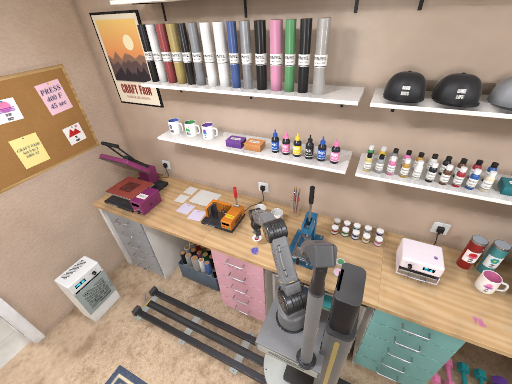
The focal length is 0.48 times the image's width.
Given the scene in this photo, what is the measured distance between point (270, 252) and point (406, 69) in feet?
3.948

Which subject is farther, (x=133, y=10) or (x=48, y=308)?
(x=48, y=308)

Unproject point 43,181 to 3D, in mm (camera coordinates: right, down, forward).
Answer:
(-1529, -76, 1838)

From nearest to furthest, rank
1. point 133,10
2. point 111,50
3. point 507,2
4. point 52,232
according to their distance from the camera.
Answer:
point 507,2 < point 133,10 < point 111,50 < point 52,232

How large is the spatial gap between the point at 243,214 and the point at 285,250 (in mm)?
751

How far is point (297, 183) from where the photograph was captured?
1811 millimetres

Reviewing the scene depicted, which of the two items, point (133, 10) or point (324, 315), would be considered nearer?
point (324, 315)

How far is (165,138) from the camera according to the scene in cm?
179.3

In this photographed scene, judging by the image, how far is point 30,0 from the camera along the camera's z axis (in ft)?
5.123

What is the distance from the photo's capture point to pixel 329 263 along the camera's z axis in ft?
2.241

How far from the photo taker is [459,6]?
3.258 feet

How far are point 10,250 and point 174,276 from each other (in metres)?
1.226

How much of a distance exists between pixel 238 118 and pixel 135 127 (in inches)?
42.15

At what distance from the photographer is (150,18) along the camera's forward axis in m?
1.591

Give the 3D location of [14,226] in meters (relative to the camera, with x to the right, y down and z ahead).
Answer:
(-1.645, 0.235, 1.741)

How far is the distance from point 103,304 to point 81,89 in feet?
5.746

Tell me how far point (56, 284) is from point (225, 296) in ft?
4.544

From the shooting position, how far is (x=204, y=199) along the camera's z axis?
2087 millimetres

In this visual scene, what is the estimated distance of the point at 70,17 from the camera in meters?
1.767

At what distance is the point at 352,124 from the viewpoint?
4.655 ft

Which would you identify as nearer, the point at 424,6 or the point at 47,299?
the point at 424,6

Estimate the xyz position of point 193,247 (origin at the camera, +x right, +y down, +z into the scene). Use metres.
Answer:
(-0.590, 0.524, 2.412)

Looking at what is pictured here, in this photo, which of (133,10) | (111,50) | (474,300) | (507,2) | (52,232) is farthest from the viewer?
(52,232)
